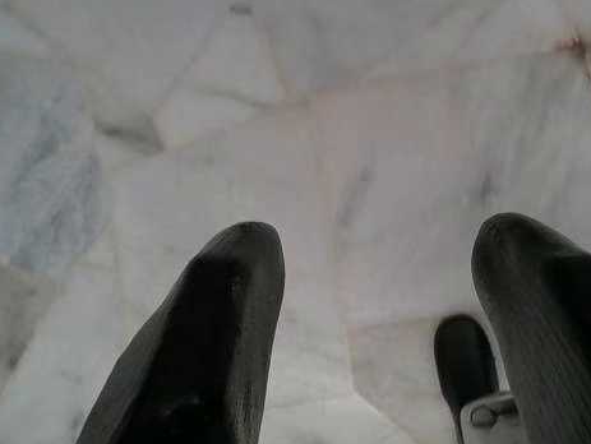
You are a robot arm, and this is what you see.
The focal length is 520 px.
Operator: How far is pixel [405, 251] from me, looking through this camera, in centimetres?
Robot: About 67.8 cm from the camera.
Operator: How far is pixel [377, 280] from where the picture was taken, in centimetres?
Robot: The camera is 68.5 cm from pixel [377, 280].
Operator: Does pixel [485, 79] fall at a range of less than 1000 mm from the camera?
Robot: Yes
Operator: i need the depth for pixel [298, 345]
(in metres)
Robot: I'd estimate 0.710 m.
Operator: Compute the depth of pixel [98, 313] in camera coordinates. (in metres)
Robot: Pixel [98, 313] sits about 0.799 m away.
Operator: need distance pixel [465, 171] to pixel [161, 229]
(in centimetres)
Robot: Best guess: 44.1 cm.
